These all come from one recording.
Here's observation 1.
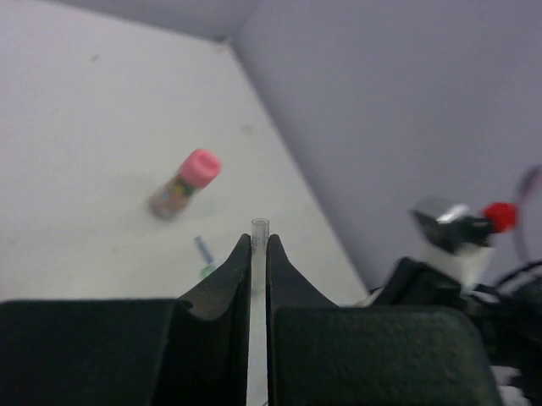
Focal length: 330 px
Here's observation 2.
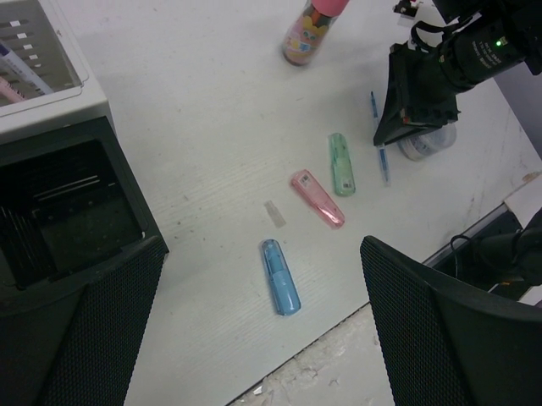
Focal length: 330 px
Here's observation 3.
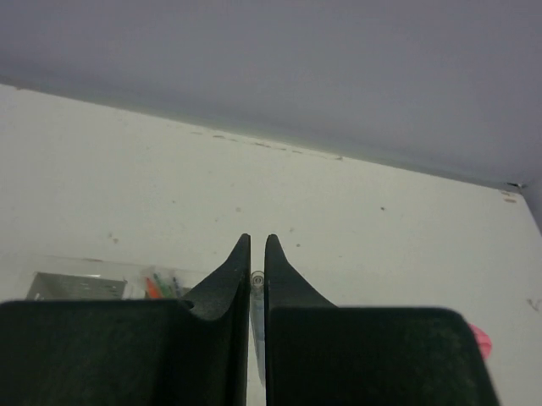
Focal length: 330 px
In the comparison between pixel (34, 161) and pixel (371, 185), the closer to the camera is pixel (34, 161).
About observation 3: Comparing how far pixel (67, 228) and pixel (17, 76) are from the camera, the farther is pixel (17, 76).
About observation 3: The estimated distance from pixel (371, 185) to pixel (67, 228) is 502 mm.
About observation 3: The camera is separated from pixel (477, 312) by 536 mm.
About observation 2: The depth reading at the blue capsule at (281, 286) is 364 mm.
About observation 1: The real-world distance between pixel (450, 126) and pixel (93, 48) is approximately 672 mm.
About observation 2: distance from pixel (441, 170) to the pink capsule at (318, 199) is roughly 227 mm
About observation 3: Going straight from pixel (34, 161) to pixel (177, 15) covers 295 mm.
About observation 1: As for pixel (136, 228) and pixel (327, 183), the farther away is pixel (327, 183).
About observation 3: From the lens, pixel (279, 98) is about 586 mm away.
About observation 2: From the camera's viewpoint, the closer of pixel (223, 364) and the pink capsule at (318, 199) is pixel (223, 364).
